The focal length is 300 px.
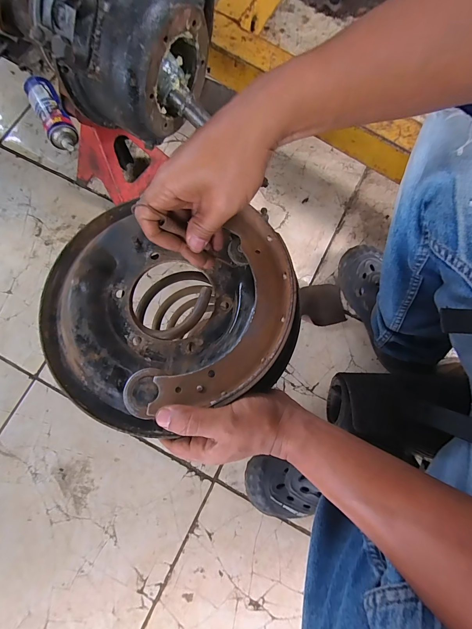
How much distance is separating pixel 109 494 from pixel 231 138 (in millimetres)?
611

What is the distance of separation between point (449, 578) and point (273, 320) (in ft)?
0.709

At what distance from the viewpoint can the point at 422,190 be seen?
0.300 meters

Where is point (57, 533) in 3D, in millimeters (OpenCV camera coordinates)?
(-318, 389, 542)

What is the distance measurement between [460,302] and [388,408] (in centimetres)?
16.2

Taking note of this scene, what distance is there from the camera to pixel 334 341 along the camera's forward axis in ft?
2.069

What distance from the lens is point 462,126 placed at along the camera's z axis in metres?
0.263

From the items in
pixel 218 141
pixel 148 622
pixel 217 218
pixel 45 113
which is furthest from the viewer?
pixel 45 113

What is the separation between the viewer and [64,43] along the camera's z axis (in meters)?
0.301

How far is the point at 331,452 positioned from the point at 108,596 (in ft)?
1.794

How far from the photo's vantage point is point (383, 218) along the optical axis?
69.4cm

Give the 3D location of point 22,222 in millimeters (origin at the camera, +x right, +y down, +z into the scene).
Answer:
(-473, -203, 675)

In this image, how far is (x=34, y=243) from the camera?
0.665 metres

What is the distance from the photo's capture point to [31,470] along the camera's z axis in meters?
0.566

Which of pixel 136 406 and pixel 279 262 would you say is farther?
pixel 279 262

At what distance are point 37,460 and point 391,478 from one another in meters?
0.613

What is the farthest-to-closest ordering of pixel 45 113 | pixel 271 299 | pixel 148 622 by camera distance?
pixel 45 113 → pixel 148 622 → pixel 271 299

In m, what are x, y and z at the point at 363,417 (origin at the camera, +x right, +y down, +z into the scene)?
(0.175, 0.142, 0.418)

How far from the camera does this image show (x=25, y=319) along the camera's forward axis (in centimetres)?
63.1

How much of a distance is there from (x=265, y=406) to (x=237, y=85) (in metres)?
0.658

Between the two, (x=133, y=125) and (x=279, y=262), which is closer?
(x=279, y=262)

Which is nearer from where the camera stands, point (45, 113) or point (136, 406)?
point (136, 406)

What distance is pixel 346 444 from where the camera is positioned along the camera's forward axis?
0.252 m
